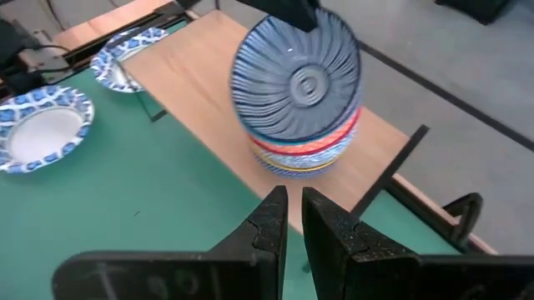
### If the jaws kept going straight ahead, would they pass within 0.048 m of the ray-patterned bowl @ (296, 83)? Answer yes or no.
yes

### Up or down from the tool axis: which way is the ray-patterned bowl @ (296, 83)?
Up.

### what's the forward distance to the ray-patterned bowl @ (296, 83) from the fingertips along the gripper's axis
Approximately 7.4 in.

